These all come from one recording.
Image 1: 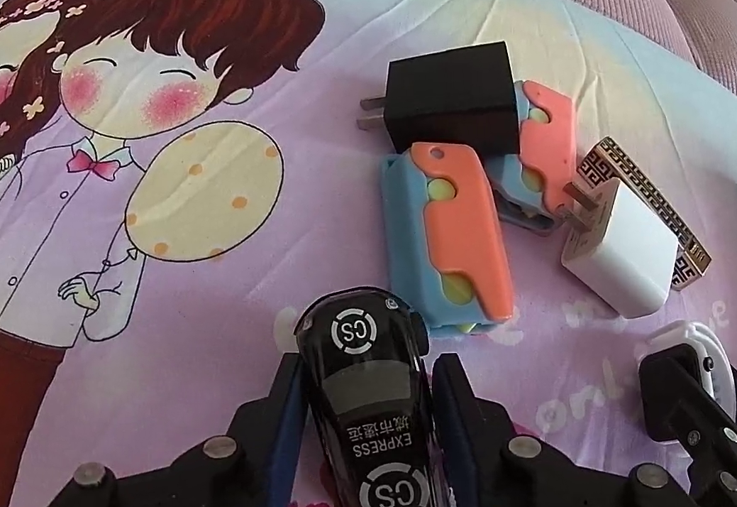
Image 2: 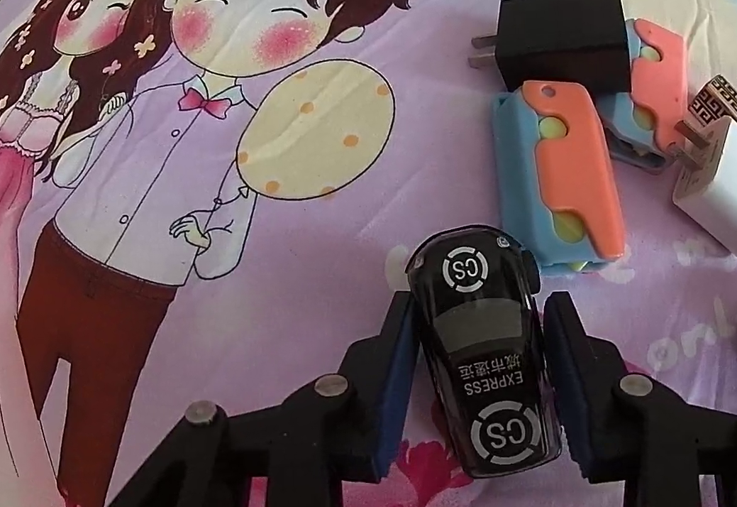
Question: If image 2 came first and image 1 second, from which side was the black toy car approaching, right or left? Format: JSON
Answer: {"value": "right"}

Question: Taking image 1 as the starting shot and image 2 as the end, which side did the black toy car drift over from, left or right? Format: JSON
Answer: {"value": "left"}

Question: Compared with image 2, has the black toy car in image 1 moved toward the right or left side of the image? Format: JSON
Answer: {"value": "left"}

